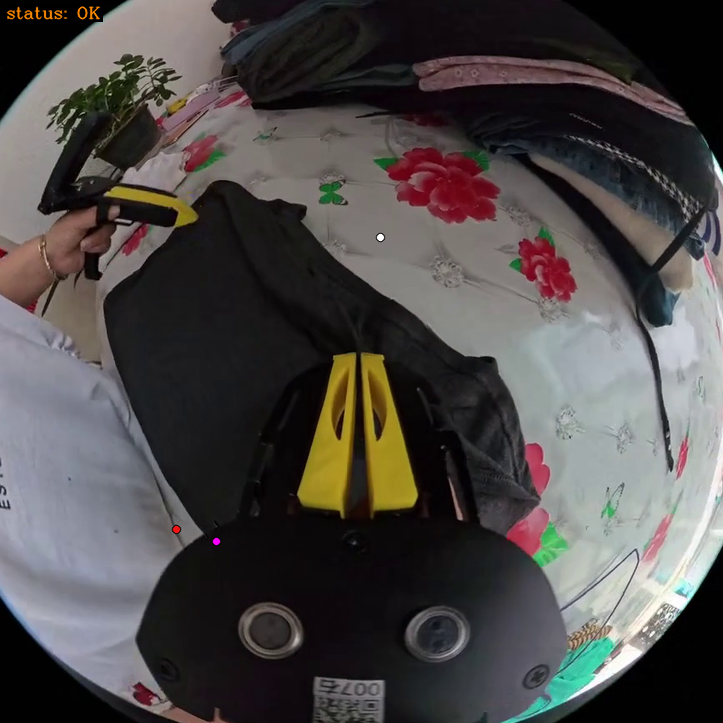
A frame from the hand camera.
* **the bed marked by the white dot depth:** 0.207 m
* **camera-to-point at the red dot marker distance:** 0.173 m
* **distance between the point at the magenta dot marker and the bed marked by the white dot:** 0.241 m
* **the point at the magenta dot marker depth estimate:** 0.040 m
